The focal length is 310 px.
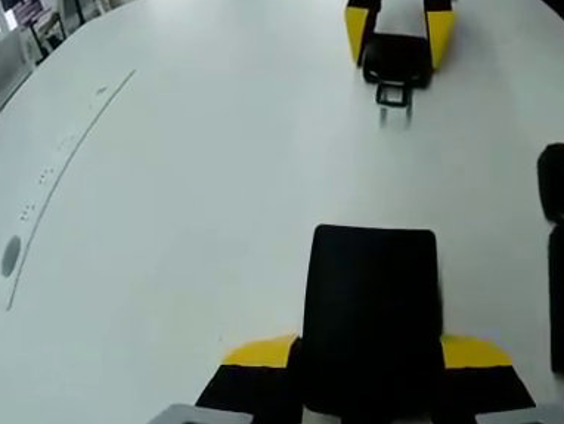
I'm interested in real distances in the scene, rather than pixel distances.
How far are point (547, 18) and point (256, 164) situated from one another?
43.7cm

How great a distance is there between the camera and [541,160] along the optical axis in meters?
0.133

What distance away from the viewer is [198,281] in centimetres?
16.3

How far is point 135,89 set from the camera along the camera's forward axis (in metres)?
0.301

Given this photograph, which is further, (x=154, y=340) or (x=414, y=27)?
(x=414, y=27)

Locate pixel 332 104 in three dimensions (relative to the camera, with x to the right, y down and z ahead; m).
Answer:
(0.035, -0.077, 0.212)

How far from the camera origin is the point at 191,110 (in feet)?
0.816

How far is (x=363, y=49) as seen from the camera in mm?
219

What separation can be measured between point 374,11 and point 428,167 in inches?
5.74

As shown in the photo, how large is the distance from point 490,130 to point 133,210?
25.1 centimetres

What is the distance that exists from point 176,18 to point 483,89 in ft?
1.498

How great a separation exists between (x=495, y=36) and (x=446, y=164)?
210mm

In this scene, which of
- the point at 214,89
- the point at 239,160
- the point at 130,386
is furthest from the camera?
the point at 214,89

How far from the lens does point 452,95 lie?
7.65 inches

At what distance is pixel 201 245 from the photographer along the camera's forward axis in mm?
174

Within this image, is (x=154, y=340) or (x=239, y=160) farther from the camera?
(x=239, y=160)

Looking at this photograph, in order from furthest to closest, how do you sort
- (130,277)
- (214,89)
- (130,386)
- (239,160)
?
(214,89) → (239,160) → (130,277) → (130,386)

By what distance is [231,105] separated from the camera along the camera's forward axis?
23.8 cm

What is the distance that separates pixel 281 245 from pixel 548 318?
14.2 centimetres

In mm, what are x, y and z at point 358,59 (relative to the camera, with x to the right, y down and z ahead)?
(56, -121, 222)

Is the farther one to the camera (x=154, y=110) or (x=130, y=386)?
(x=154, y=110)

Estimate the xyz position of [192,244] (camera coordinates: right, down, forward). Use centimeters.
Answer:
(-5.2, 1.9, 17.6)

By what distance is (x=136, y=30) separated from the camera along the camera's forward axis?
445mm
